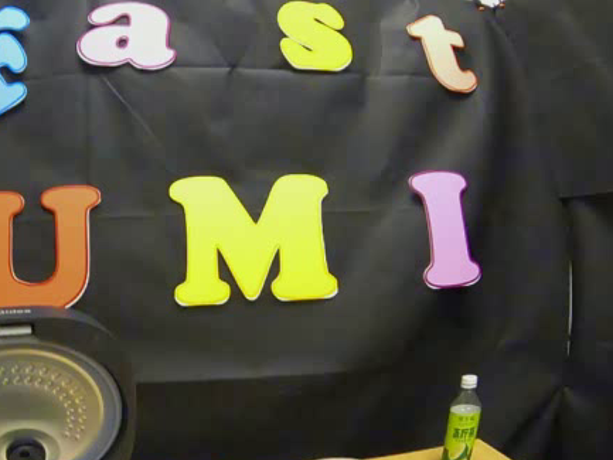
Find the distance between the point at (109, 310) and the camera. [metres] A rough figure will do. 0.81 m
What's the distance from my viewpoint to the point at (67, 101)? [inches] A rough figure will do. 34 in
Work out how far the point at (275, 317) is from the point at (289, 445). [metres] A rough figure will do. 0.32 m
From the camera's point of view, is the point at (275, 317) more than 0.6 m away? Yes
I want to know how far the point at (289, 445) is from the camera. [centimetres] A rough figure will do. 89 cm
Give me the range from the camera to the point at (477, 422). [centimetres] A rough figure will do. 73 cm
